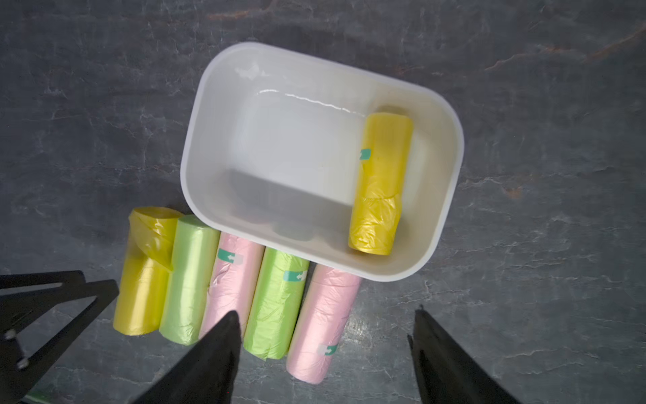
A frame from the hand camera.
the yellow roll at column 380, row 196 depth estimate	217 millimeters
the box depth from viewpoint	235 millimeters
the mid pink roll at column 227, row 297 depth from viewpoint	241 millimeters
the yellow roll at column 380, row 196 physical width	45 millimeters
